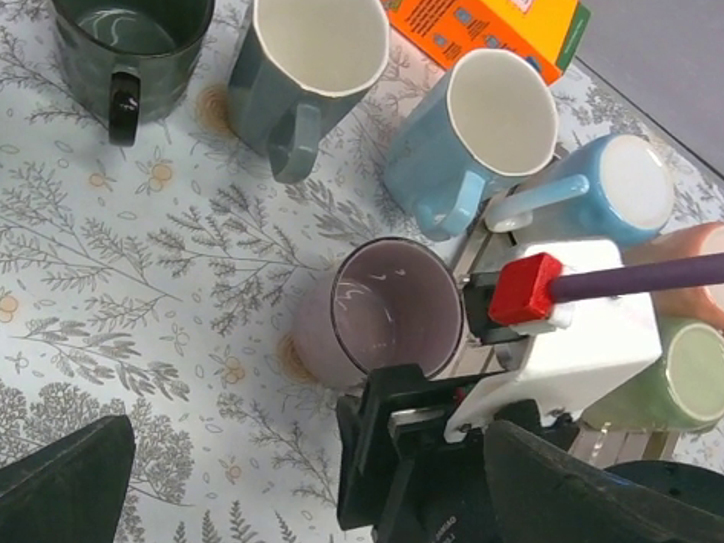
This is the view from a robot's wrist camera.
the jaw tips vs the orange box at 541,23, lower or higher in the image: lower
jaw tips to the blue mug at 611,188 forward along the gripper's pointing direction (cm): 28.0
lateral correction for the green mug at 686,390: right
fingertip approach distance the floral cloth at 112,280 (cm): 20.4
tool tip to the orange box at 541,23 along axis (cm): 38.9
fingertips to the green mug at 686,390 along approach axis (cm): 17.4
